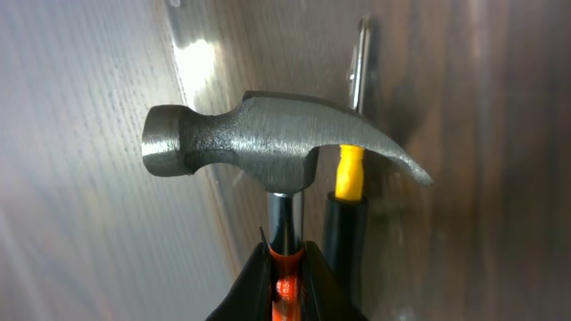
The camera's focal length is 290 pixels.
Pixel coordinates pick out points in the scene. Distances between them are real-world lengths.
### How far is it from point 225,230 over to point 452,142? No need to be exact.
Roughly 12 centimetres.

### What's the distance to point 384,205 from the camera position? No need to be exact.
Roughly 13 centimetres.

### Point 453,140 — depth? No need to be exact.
Roughly 12 centimetres.

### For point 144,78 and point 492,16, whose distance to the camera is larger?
Point 144,78.

